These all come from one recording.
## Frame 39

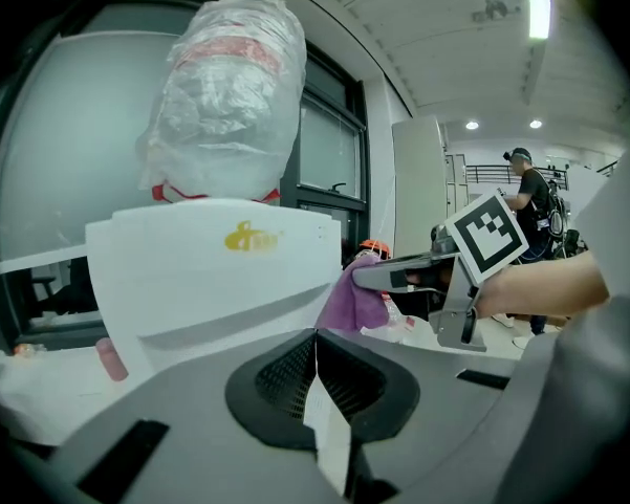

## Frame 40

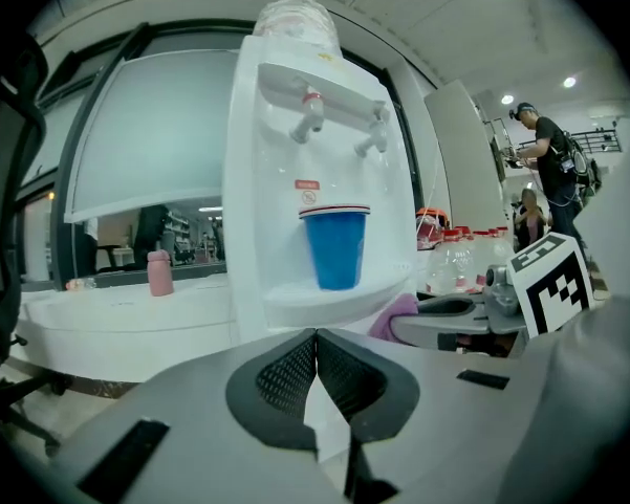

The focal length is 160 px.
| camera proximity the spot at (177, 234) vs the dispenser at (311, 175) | dispenser at (311, 175) |
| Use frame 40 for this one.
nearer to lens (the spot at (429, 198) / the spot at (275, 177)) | spot at (275, 177) |
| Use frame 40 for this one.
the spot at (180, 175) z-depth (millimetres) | 593 |
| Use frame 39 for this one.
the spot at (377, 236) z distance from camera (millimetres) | 1417 |
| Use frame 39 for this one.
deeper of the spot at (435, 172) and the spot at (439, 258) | spot at (435, 172) |
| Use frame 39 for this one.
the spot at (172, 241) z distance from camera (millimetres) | 98 |
